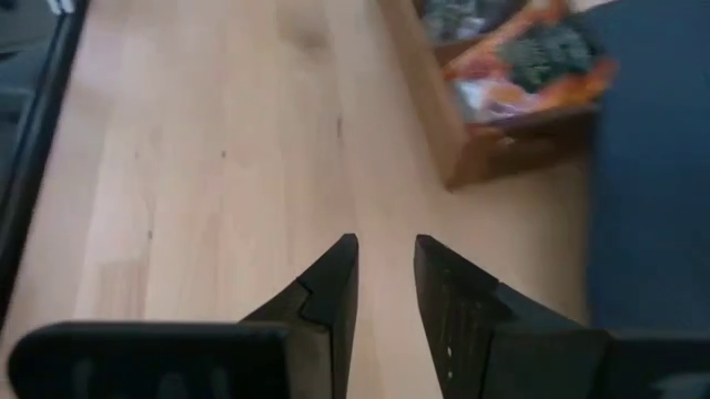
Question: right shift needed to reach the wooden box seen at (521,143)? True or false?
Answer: True.

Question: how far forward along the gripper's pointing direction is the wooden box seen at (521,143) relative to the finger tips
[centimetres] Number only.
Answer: 11.6

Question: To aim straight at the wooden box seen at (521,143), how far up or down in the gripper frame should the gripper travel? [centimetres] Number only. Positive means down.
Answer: -1.2

